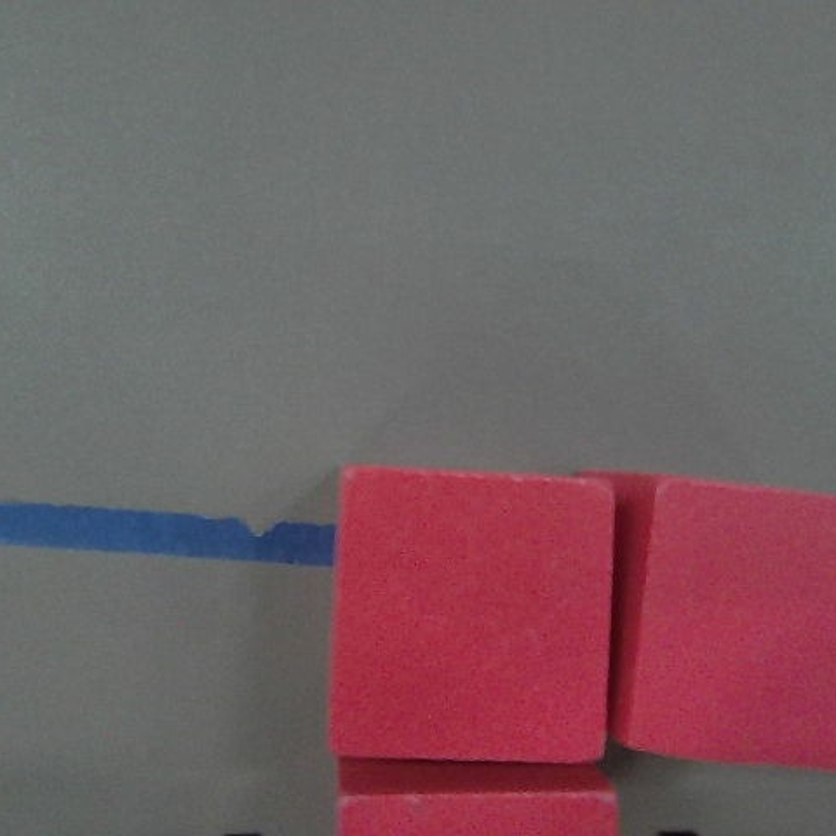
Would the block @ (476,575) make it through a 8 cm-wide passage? Yes.
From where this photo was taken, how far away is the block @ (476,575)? Around 14.8 cm.
